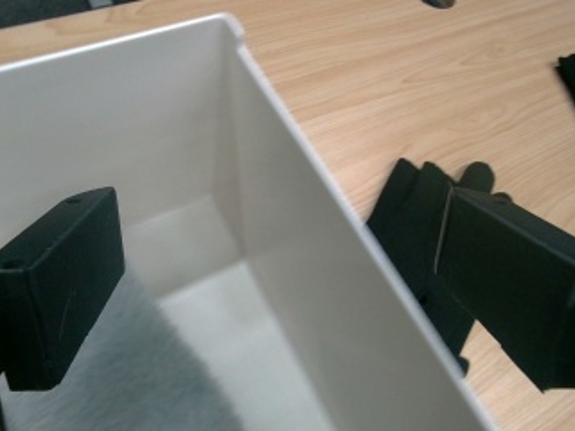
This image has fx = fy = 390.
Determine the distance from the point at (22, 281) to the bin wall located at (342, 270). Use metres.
0.115
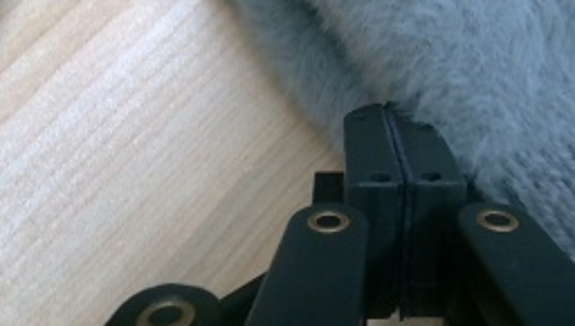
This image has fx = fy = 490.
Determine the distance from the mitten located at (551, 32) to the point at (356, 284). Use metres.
0.093
